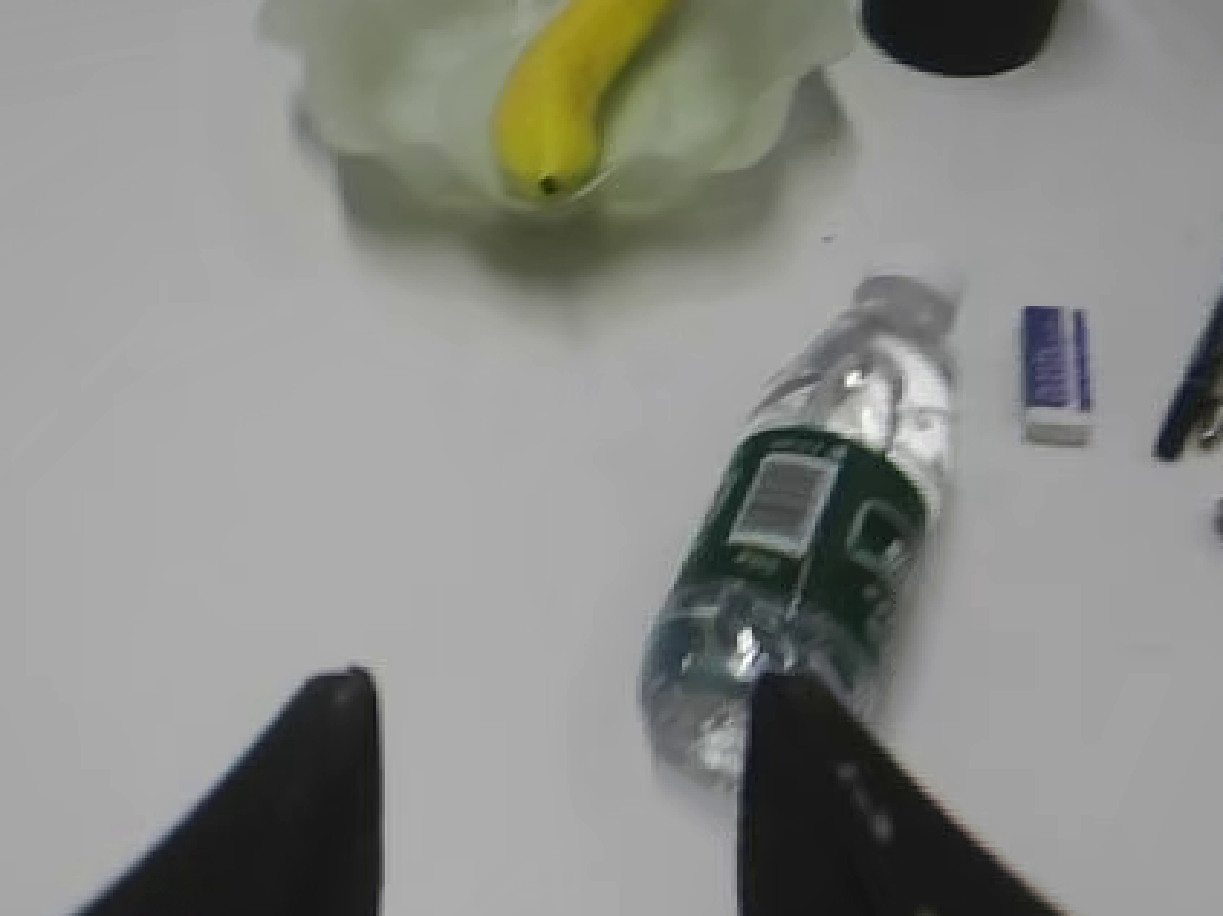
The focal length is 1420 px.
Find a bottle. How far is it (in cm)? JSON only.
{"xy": [831, 489], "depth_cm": 36.5}
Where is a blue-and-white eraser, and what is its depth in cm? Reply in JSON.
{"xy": [1056, 351], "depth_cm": 45.8}
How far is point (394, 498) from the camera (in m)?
0.437
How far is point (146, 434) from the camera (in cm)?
45.7
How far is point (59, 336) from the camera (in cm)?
48.7
